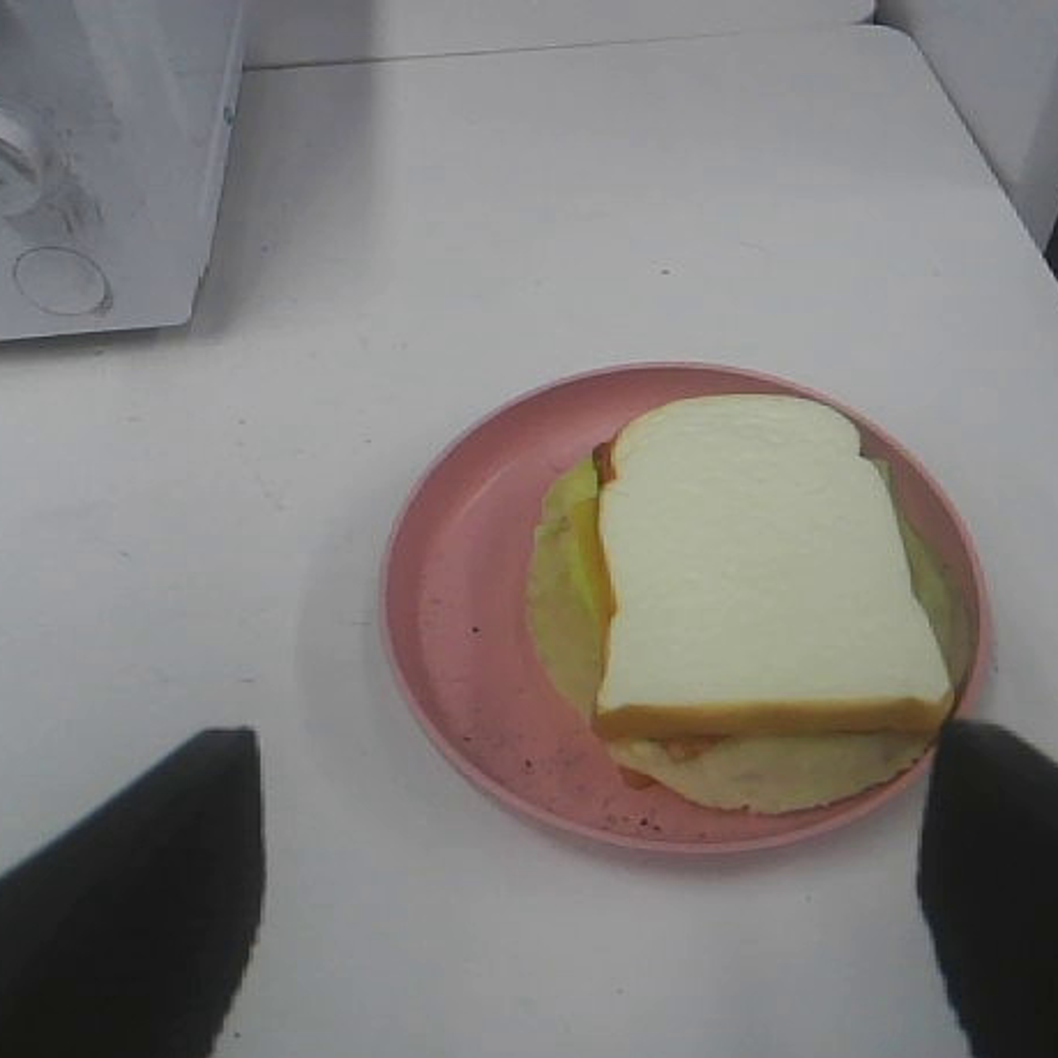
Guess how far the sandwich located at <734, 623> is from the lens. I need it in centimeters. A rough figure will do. approximately 37 centimeters
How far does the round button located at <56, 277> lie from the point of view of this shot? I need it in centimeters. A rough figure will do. approximately 48 centimeters
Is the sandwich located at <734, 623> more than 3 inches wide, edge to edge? yes
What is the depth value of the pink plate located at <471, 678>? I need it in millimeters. approximately 404 millimeters
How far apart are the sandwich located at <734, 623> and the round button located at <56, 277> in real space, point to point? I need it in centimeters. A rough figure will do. approximately 32 centimeters
